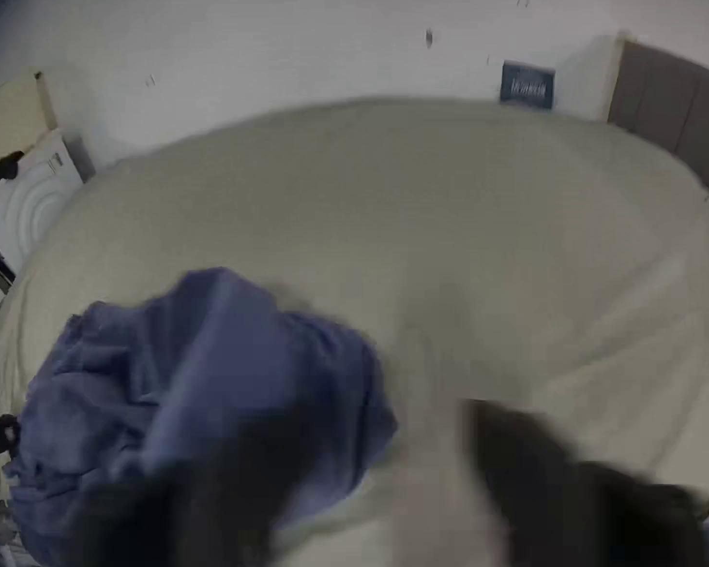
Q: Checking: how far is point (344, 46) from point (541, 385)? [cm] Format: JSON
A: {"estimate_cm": 87.9}
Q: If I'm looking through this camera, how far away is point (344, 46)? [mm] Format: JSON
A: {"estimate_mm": 591}
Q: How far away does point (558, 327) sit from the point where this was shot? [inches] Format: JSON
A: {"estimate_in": 6.1}
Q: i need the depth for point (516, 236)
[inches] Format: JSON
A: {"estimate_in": 8.6}
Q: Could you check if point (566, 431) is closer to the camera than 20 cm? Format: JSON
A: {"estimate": true}
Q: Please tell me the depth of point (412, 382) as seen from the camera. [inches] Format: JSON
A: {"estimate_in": 6.1}
